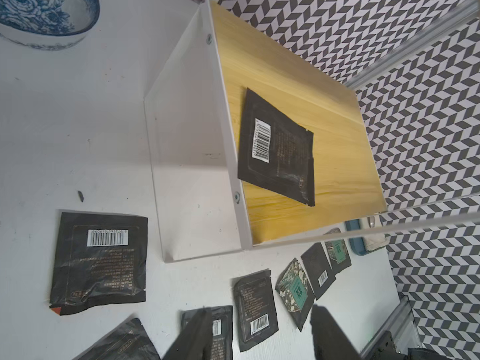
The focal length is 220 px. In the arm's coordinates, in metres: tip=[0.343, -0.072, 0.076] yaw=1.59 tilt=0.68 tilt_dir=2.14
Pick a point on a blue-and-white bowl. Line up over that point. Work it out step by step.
Blue-and-white bowl: pixel (40, 10)
Where the gripper would land: (146, 203)
Error right in the image ≈ -0.091 m
Error up in the image ≈ 0.221 m
Image right, in the arm's axes = (cos(yaw), sin(yaw)) = (cos(1.59), sin(1.59)) = (-0.019, 1.000)
Image up, in the arm's axes = (-sin(yaw), cos(yaw)) = (-1.000, -0.019)
Move = error right × image right + error up × image up = -0.091 × (-0.019, 1.000) + 0.221 × (-1.000, -0.019) = (-0.219, -0.095) m
Target = tip + move = (0.343, -0.072) + (-0.219, -0.095) = (0.124, -0.167) m
Distance to move = √((-0.219)² + (-0.095)²) = 0.239 m
Lined up before the move (within 0.02 m)? 0.239 ≥ 0.02, so no
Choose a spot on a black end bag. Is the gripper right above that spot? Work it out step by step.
Black end bag: pixel (276, 142)
Where the gripper would land: (146, 203)
Error right in the image ≈ 0.091 m
Error up in the image ≈ 0.071 m
Image right, in the arm's axes = (cos(yaw), sin(yaw)) = (cos(1.59), sin(1.59)) = (-0.019, 1.000)
Image up, in the arm's axes = (-sin(yaw), cos(yaw)) = (-1.000, -0.019)
Move = error right × image right + error up × image up = 0.091 × (-0.019, 1.000) + 0.071 × (-1.000, -0.019) = (-0.073, 0.090) m
Target = tip + move = (0.343, -0.072) + (-0.073, 0.090) = (0.270, 0.018) m
Distance to move = √((-0.073)² + 0.090²) = 0.116 m
Lined up (within 0.02 m)? 0.116 ≥ 0.02, so no
